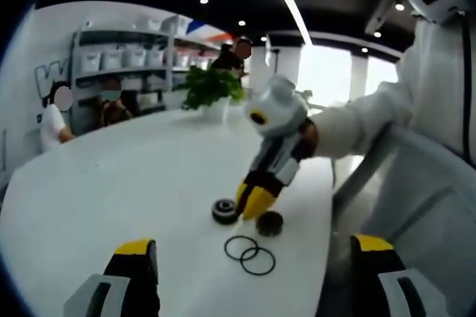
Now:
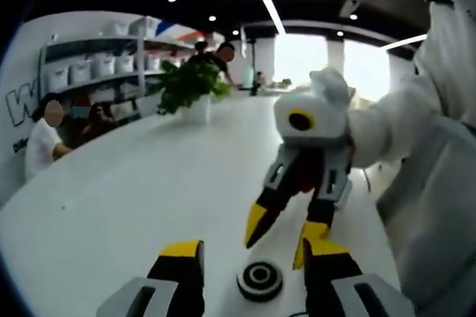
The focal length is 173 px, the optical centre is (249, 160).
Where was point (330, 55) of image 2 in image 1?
[353, 70]
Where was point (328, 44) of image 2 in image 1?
[352, 60]
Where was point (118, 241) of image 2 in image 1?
[143, 186]
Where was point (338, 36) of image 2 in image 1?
[362, 53]
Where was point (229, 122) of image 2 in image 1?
[241, 123]
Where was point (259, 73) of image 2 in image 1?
hidden
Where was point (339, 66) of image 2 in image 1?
[360, 82]
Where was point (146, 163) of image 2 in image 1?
[169, 144]
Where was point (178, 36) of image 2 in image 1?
[207, 36]
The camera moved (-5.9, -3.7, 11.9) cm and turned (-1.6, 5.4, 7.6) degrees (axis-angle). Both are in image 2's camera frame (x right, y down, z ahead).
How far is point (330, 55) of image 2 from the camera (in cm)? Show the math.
Same point in image 1: (353, 70)
Lens distortion: too large to triangulate
Estimated depth ≈ 380.1 cm
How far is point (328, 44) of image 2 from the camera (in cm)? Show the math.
Same point in image 1: (352, 60)
Lens distortion: too large to triangulate
Estimated depth ≈ 369.0 cm
